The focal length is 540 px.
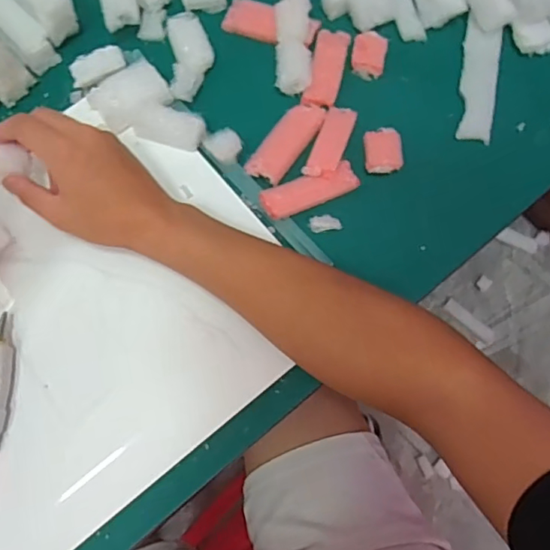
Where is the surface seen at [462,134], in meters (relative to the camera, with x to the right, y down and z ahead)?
(0.155, -0.117, 0.458)

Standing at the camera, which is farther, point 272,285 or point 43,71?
point 43,71

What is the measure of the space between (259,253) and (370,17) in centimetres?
24.5

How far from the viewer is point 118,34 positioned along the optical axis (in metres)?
0.489

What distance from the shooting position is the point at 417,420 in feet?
1.126

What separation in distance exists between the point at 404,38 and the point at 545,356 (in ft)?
2.782

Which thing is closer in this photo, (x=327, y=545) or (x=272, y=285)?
(x=272, y=285)

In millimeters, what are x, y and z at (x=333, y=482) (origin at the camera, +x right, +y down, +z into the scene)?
(55, 199, 522)

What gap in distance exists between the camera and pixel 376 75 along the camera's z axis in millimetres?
473

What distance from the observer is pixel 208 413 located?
0.434m

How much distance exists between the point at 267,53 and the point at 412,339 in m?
0.286

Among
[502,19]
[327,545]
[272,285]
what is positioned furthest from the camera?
[327,545]

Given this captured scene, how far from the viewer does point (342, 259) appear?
434 millimetres

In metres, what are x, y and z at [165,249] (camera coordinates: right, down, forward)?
(-0.079, -0.018, 0.388)

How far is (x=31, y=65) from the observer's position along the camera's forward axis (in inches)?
18.99

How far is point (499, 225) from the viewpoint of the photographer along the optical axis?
17.90 inches

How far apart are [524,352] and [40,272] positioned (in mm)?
985

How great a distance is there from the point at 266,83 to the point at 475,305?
830mm

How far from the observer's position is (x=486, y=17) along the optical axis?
46.2cm

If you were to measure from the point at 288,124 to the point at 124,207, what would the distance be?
0.524ft

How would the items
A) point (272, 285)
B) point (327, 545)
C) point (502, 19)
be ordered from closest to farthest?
1. point (272, 285)
2. point (502, 19)
3. point (327, 545)

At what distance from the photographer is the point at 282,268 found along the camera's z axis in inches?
14.77

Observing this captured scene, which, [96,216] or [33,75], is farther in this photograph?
[33,75]
